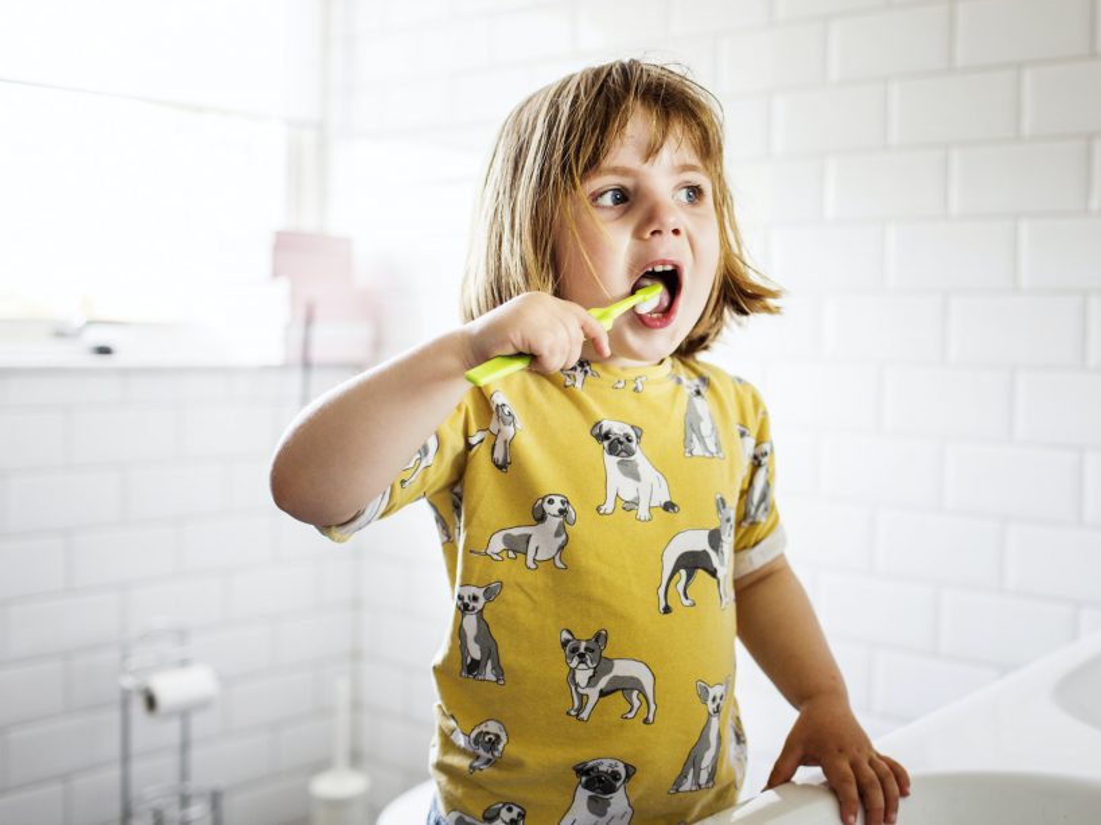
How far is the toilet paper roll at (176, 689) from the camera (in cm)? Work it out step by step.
Opposite edges: (142, 697), (219, 679)
Physical size ≈ 12.2 cm
Size in the image = √((219 - 142)² + (697 - 679)²) = 79 px
Focal length ≈ 1150 px
Distance = focal length · physical size / size in the image = 1150 · 12.2 / 79 = 177.6 cm
